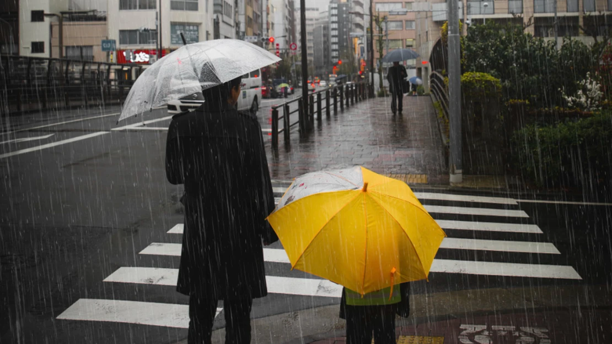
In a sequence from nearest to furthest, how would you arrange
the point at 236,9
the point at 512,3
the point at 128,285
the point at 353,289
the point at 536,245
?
the point at 353,289 < the point at 128,285 < the point at 536,245 < the point at 512,3 < the point at 236,9

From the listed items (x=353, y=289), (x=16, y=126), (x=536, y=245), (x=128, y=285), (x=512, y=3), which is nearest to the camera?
(x=353, y=289)

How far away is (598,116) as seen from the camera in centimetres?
1071

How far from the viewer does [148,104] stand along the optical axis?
3.53 meters

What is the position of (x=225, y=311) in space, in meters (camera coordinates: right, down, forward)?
(-0.45, 0.79, 3.54)

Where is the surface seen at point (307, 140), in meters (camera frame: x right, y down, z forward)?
(0.05, -0.85, 16.97)

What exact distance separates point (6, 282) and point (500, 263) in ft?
16.5

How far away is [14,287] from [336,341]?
3281 mm

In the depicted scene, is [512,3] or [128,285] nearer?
[128,285]

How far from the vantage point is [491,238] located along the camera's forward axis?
302 inches

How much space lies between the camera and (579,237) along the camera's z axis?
765cm

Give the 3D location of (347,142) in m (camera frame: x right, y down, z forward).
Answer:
(1.07, -0.75, 16.11)

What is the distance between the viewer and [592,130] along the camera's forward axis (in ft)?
34.1

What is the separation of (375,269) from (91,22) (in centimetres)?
6628

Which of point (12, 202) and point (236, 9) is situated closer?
point (12, 202)

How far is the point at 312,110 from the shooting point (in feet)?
66.2

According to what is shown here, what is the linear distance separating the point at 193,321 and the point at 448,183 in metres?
8.23

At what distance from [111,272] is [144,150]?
29.2 ft

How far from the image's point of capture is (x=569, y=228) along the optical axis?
8086mm

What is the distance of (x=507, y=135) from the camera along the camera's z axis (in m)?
12.0

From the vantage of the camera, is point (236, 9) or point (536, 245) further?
point (236, 9)

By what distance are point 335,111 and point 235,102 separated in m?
22.2

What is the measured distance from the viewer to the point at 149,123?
21.7 metres
